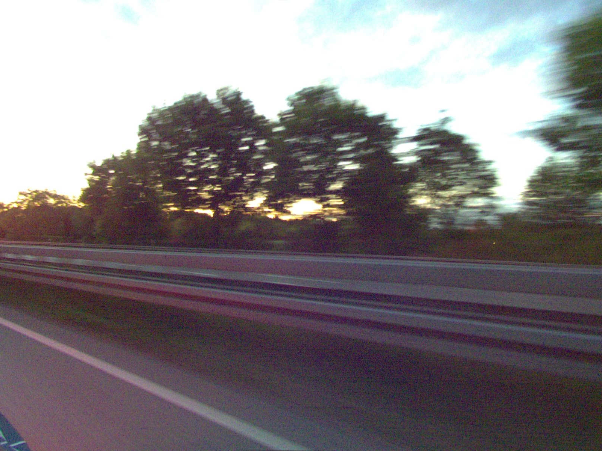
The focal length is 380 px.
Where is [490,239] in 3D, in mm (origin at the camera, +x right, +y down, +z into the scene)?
(8572, 607, 17384)

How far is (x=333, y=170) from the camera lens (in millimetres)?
20399

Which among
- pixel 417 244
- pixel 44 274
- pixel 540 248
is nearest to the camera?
pixel 44 274

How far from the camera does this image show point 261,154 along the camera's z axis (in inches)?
1080

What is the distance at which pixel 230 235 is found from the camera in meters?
29.3

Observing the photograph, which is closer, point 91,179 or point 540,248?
point 540,248

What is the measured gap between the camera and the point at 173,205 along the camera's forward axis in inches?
1290

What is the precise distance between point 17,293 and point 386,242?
17.0m

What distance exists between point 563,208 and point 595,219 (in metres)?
3.14

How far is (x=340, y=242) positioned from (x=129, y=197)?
2515 centimetres

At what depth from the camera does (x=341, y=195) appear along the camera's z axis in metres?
20.8

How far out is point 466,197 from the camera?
694 inches

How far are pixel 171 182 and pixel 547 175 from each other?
91.5ft

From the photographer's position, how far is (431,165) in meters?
18.8

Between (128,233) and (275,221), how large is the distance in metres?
21.2

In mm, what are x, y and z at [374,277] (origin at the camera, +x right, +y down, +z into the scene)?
(2955, 2040, 15292)

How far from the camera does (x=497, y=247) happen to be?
57.7 feet

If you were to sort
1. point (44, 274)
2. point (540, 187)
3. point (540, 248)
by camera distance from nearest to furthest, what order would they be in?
1. point (44, 274)
2. point (540, 248)
3. point (540, 187)

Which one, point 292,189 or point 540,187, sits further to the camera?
point 540,187

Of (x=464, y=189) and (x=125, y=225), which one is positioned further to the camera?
(x=125, y=225)

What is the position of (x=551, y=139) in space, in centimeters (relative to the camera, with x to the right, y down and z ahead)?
(927, -311, 1434)

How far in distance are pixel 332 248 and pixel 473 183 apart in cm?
865

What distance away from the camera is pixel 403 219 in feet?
68.6
